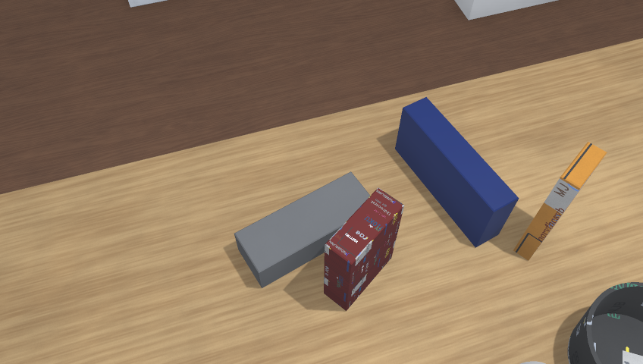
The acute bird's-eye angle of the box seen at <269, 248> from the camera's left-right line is 32°.
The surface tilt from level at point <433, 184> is 90°.
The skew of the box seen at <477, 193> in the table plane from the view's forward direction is 30°.
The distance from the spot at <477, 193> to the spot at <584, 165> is 7.8 centimetres.
